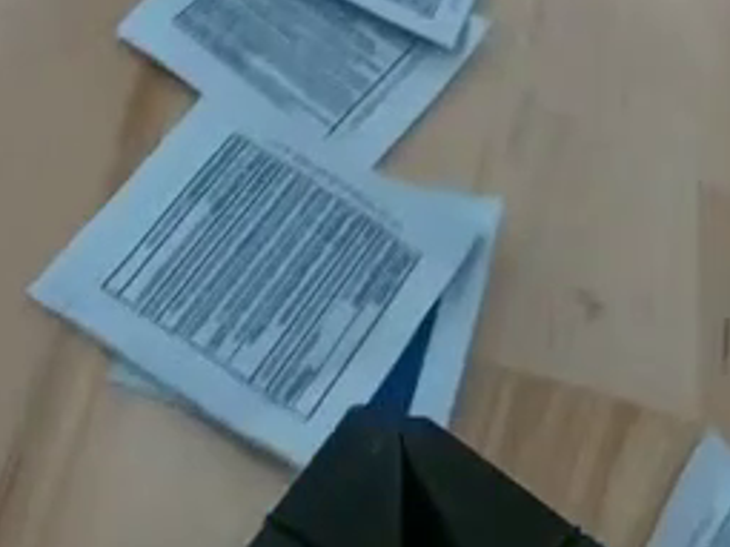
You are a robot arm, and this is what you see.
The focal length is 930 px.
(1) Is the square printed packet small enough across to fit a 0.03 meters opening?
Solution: No
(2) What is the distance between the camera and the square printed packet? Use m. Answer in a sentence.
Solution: From the viewpoint of this photo, the square printed packet is 0.14 meters away.
